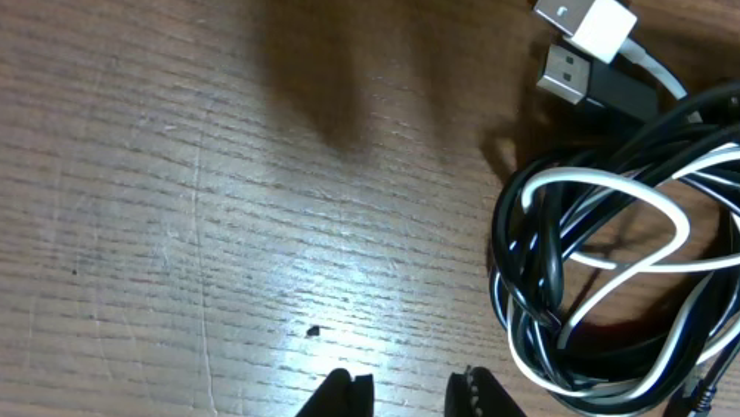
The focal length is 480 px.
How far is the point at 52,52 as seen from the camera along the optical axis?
117 mm

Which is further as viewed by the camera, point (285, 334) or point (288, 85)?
point (285, 334)

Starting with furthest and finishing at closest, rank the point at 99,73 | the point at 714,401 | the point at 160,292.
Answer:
the point at 714,401, the point at 160,292, the point at 99,73

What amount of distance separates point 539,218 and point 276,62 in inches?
2.98

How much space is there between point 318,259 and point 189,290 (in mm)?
38

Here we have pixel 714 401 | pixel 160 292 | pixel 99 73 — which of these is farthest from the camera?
pixel 714 401

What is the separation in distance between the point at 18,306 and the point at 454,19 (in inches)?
5.58

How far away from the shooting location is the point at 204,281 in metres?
0.142

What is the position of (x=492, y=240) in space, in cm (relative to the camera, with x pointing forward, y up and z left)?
(12.3, -0.8, -3.2)

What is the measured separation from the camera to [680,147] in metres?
0.115

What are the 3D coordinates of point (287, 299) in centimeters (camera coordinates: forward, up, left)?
(14.6, -2.7, 2.4)

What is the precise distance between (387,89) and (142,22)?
0.059 m

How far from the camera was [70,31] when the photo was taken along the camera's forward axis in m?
0.116

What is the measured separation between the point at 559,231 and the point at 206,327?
0.106 metres

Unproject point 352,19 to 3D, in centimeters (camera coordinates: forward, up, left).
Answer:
(11.9, 4.6, 0.4)

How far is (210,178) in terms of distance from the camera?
131mm

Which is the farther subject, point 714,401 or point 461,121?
point 714,401

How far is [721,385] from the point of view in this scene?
0.571 ft

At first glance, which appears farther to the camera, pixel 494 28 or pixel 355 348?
pixel 355 348

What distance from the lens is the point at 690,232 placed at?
148 mm

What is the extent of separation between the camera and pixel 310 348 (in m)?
0.152

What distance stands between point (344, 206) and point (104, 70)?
66mm

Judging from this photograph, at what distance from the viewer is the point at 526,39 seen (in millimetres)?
123
